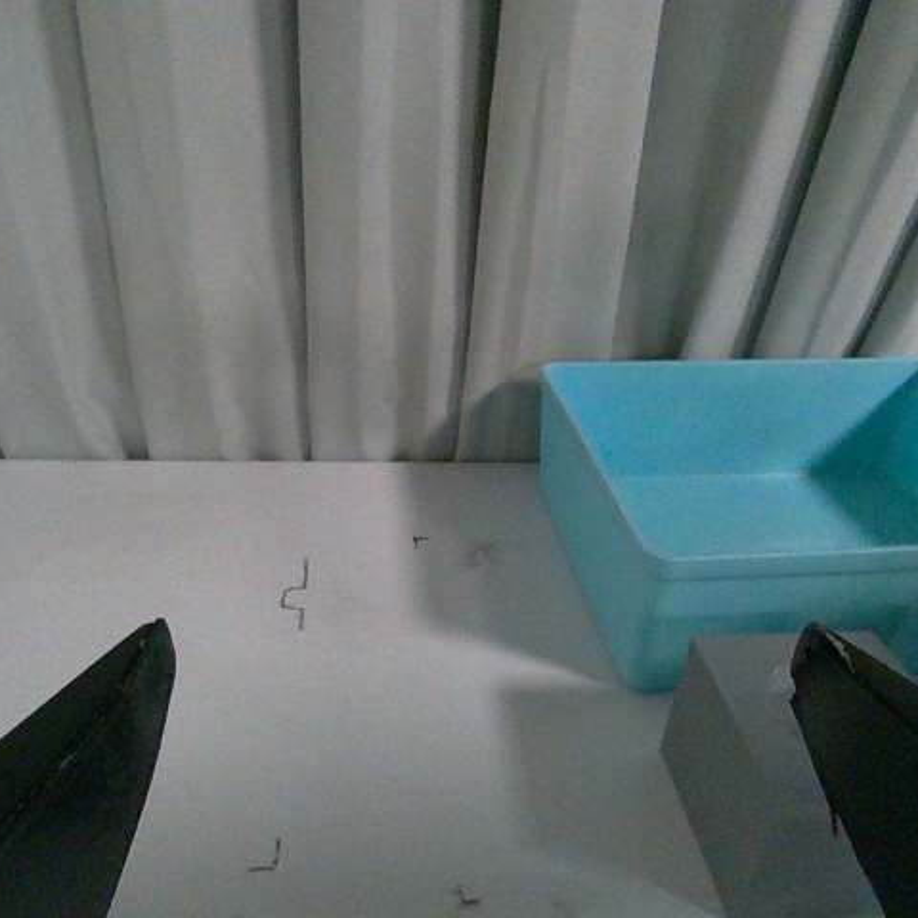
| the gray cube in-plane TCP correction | 13.0 centimetres right, 18.4 centimetres down |
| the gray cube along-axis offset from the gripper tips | 14.3 centimetres |
